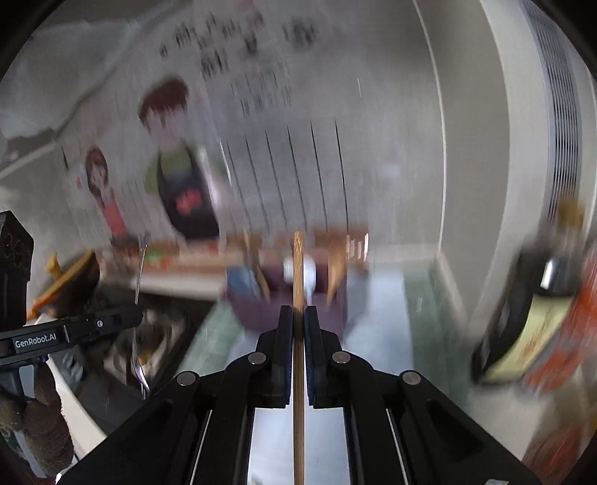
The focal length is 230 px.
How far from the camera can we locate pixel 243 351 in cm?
36.5

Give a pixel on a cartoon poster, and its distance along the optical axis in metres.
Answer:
(179, 168), 0.438 metres

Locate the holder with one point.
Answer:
(287, 298)

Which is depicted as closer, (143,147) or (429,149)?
(429,149)

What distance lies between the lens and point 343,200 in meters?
0.405

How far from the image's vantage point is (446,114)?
0.841 ft

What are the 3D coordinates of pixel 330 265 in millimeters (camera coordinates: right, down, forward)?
(50, 17, 344)

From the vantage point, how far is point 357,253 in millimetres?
451

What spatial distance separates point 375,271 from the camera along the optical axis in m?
0.455

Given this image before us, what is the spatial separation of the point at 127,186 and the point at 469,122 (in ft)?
2.523

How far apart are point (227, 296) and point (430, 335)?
0.330 metres

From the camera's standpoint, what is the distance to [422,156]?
0.321 metres

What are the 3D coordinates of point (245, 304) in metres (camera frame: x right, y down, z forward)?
(-0.078, 0.077, 0.334)

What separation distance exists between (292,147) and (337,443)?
455 mm

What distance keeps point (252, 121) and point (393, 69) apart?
25.9cm

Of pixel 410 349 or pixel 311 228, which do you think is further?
pixel 311 228

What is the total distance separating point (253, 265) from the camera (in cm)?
39.9

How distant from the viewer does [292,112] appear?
0.333 meters

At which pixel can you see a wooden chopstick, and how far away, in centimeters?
[298, 269], 13.1 centimeters

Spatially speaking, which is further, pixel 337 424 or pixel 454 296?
pixel 454 296
